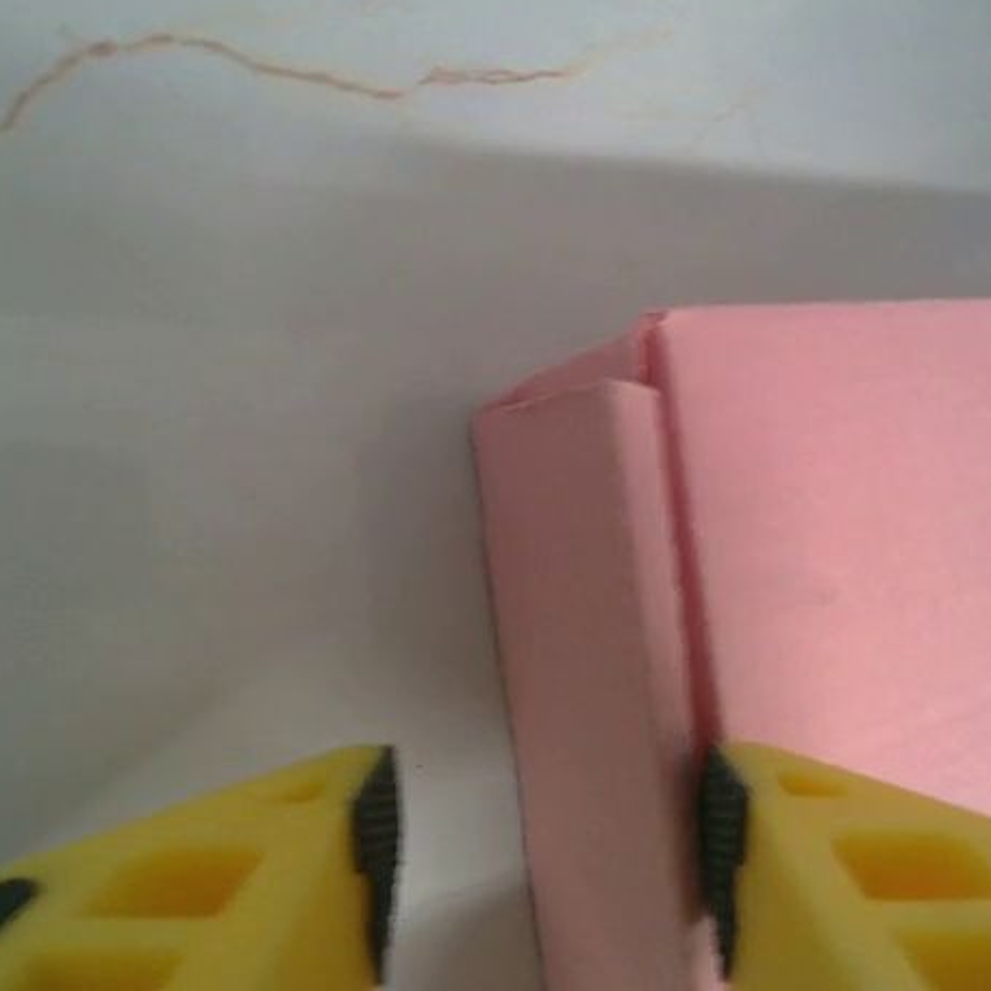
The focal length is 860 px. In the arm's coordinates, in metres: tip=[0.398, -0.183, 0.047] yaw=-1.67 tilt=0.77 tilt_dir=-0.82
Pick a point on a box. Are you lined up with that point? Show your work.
Box: at (926, 600)
Spot straight below the gripper: (434, 739)
Offset right in the image ≈ 0.050 m
Offset up in the image ≈ 0.019 m
Image right, in the arm's axes = (cos(yaw), sin(yaw)) = (cos(-1.67), sin(-1.67)) = (-0.099, -0.995)
Image up, in the arm's axes = (-sin(yaw), cos(yaw)) = (0.995, -0.099)
Move = offset right · image right + offset up · image up = 0.050 · (-0.099, -0.995) + 0.019 · (0.995, -0.099) = (0.014, -0.052) m
Goal = tip + move = (0.398, -0.183) + (0.014, -0.052) = (0.412, -0.235) m
Distance to move = √(0.014² + (-0.052)²) = 0.054 m
Lined up (within 0.02 m)? 0.054 ≥ 0.02, so no
